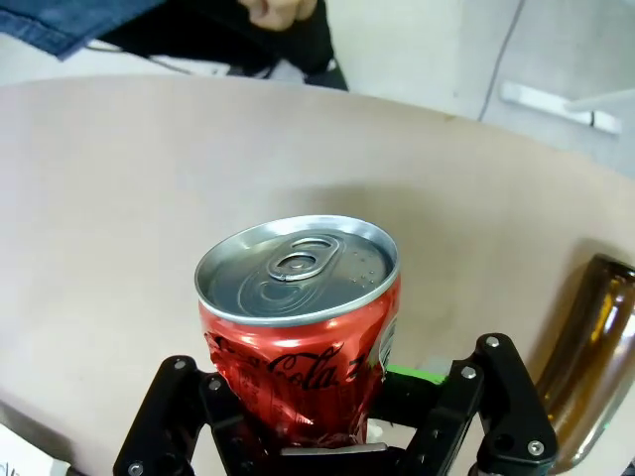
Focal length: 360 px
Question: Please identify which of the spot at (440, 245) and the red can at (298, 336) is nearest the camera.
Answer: That's the red can at (298, 336).

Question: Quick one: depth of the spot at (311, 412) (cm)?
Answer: Around 9.0 cm.

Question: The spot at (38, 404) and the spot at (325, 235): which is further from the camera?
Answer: The spot at (38, 404), it's more distant.

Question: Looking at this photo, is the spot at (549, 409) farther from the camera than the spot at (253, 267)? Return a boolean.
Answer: True

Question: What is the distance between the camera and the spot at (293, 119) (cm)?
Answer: The camera is 16.0 cm from the spot at (293, 119).

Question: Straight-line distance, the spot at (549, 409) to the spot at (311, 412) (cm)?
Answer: About 14.1 cm, straight-line.

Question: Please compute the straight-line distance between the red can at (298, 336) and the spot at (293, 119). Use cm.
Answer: Best guess: 10.9 cm.

